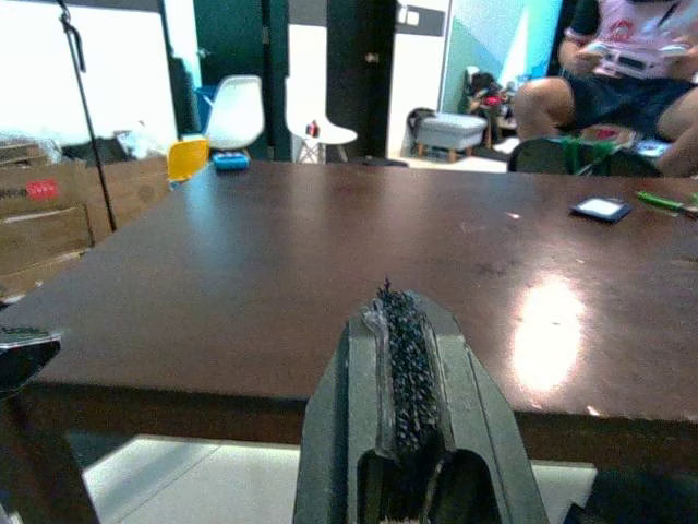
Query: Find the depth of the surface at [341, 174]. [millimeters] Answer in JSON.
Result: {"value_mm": 859}
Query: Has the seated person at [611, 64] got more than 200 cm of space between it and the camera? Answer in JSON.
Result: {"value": false}
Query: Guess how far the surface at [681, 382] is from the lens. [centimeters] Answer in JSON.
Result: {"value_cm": 28.1}
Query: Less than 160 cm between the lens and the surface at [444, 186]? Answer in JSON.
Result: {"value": true}
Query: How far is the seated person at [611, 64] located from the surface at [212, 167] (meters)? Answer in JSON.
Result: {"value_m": 1.192}
